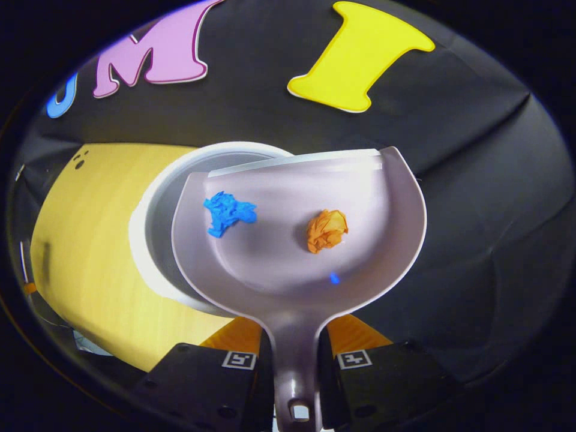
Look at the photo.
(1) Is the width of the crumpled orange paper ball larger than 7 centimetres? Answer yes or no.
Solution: No
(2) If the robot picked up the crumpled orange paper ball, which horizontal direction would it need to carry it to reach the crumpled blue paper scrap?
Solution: Left
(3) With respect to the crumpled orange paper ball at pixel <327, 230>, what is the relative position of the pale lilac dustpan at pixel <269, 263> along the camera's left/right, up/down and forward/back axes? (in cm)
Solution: Left 5 centimetres, down 3 centimetres and forward 1 centimetre
